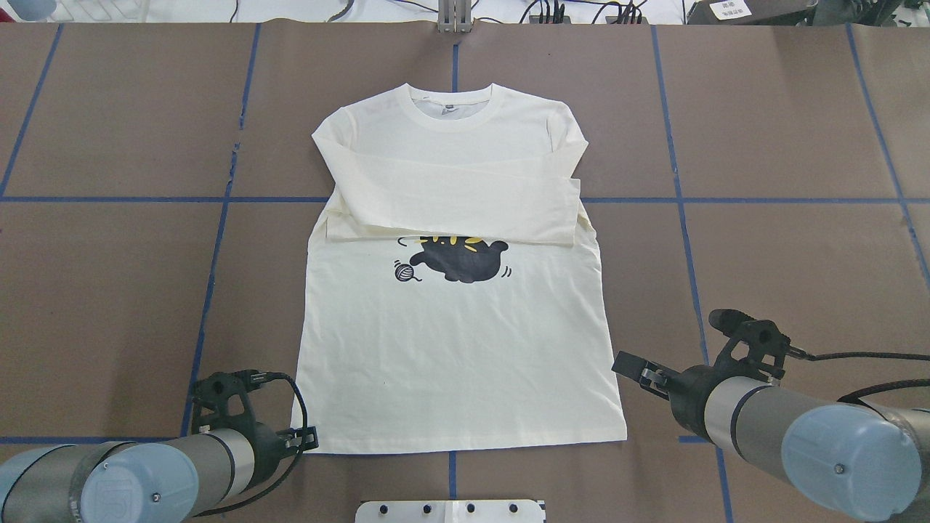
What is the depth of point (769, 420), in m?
0.421
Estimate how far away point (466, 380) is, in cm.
78.6
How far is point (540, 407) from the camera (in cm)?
77.4
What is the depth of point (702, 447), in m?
0.758
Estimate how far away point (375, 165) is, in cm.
92.0
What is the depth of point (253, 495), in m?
0.727
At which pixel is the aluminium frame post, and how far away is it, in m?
(455, 16), 0.991 m
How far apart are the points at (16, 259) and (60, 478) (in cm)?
60.0
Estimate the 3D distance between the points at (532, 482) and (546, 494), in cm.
2.5
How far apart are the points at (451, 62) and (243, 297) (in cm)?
59.1
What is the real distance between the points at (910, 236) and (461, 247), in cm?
78.7
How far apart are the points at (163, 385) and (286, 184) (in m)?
0.378
